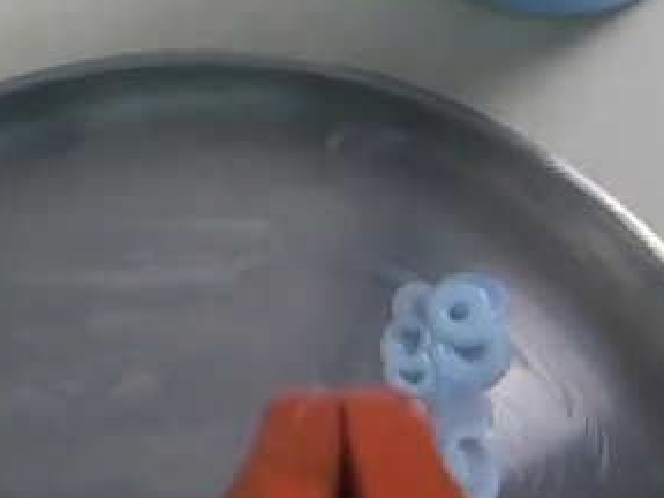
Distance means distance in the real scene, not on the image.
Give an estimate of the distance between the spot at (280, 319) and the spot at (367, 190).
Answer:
3.6 centimetres
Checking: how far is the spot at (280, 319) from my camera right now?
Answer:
25.5 centimetres
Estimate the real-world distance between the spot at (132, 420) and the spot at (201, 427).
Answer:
1.5 centimetres
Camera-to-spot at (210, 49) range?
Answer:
27.5 centimetres
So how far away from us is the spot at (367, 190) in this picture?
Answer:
26.1 centimetres
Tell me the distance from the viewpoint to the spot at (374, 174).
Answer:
26.1 centimetres
